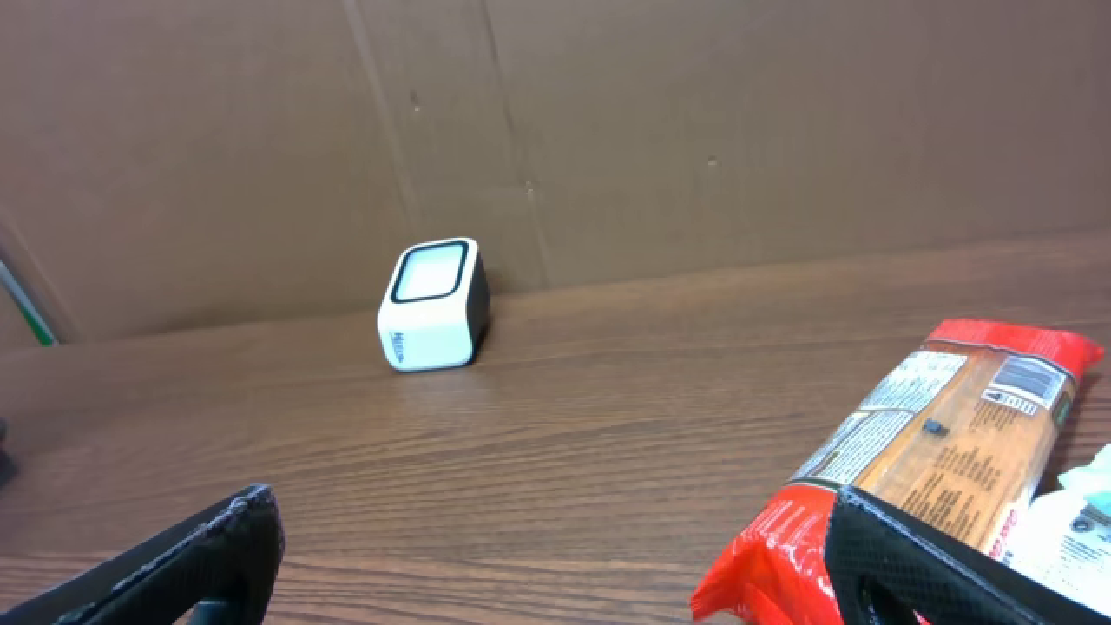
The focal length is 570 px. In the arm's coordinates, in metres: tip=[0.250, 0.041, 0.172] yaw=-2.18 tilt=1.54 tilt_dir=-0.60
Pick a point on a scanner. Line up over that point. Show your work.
Scanner: at (433, 308)
Going straight down, the gripper lands: below the picture
Offset right in the picture ≈ -0.140 m
Offset up in the picture ≈ 0.396 m
Picture right, in the arm's axes = (cos(yaw), sin(yaw)) = (cos(-2.18), sin(-2.18)) = (-0.572, -0.820)
Picture up, in the arm's axes = (-sin(yaw), cos(yaw)) = (0.820, -0.572)
Move = offset right * picture right + offset up * picture up = -0.140 * (-0.572, -0.820) + 0.396 * (0.820, -0.572) = (0.405, -0.112) m
Target = tip + move = (0.250, 0.041) + (0.405, -0.112) = (0.655, -0.071) m
Distance to move = sqrt(0.405^2 + (-0.112)^2) = 0.420 m
Lined up already (within 0.02 m)? 0.420 >= 0.02, so no
